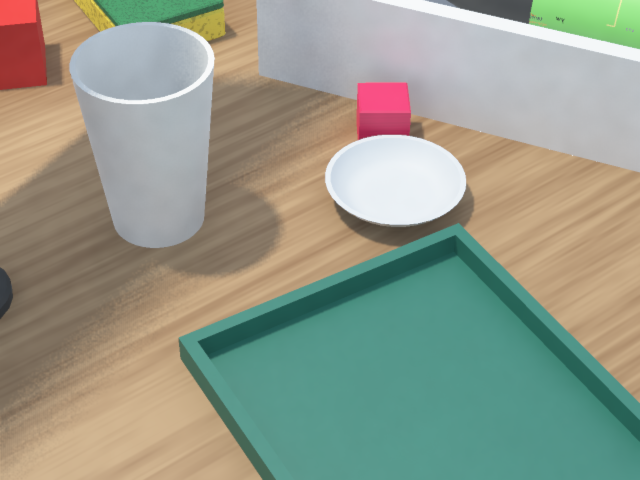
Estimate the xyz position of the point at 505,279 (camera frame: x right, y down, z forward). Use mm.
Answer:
(97, 21, 643)

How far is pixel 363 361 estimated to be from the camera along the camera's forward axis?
617 millimetres

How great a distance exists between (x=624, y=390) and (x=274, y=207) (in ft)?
0.746

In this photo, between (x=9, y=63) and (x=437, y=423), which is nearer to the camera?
(x=437, y=423)

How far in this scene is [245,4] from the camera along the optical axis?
86.8cm

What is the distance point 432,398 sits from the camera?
0.600 m

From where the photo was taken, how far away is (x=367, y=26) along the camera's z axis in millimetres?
746

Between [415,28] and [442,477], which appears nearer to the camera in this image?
[442,477]

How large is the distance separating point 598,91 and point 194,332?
275mm

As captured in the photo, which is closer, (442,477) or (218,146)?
(442,477)

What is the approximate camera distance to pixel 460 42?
0.726m

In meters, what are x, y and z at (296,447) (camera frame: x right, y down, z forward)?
(-0.011, 0.097, 0.578)

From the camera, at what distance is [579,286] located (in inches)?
26.07

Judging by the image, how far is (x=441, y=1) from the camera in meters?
0.867

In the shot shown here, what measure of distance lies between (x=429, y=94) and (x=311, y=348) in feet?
0.691

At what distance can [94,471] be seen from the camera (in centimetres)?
57.0

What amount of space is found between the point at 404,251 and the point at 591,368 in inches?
4.70
